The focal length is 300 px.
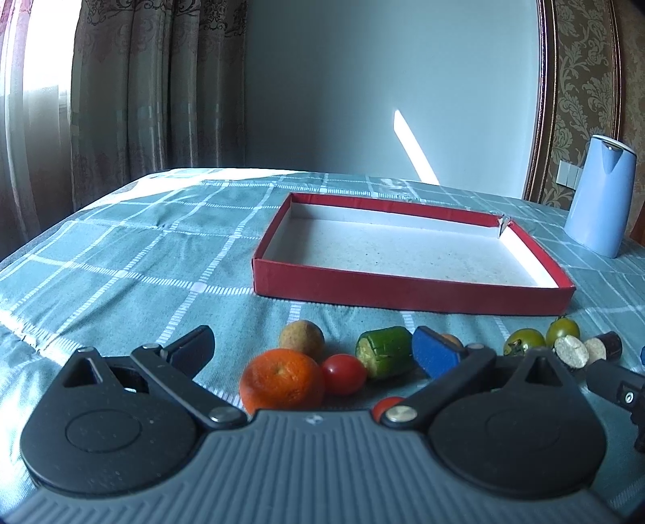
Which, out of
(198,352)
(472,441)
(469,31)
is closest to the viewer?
(472,441)

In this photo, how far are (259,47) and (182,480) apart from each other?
1.43 metres

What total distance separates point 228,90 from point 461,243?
1.19m

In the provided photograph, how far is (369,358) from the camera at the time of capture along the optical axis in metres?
0.17

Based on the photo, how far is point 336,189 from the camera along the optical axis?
52.8cm

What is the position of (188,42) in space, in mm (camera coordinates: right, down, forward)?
(-428, -723, 764)

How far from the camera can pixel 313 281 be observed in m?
0.23

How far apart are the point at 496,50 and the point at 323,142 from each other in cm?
82.4

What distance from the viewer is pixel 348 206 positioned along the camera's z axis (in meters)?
0.39

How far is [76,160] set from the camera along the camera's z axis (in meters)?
0.58

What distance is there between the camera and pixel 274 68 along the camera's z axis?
3.644 feet

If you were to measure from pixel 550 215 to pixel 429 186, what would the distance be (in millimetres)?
329

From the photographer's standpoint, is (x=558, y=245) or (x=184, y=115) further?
(x=184, y=115)

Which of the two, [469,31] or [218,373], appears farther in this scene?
[469,31]

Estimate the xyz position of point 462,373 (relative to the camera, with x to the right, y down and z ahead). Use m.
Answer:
(0.043, 0.035, 0.075)

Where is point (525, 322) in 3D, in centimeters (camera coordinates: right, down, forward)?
(19.5, 6.2, 22.2)

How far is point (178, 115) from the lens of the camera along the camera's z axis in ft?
2.90

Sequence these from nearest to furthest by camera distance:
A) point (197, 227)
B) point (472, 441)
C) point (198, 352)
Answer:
point (472, 441), point (198, 352), point (197, 227)

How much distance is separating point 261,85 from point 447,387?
136.4 centimetres

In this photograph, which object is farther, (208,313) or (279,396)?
(208,313)

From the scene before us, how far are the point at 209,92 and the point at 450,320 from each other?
47.18 inches

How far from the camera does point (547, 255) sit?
27.6 centimetres

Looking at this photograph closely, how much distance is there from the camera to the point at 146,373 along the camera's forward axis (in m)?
0.07
